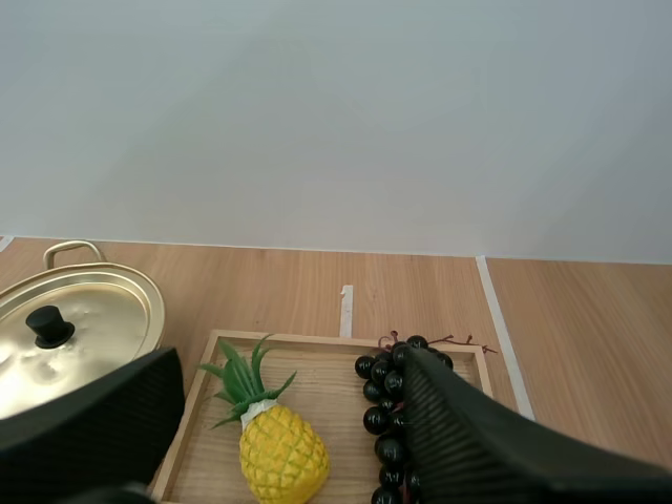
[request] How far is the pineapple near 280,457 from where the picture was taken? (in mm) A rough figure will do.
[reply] 271
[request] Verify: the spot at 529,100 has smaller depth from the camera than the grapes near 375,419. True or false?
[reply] False.
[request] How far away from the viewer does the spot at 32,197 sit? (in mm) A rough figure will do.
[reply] 489
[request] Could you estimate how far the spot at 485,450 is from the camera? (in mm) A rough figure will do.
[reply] 66
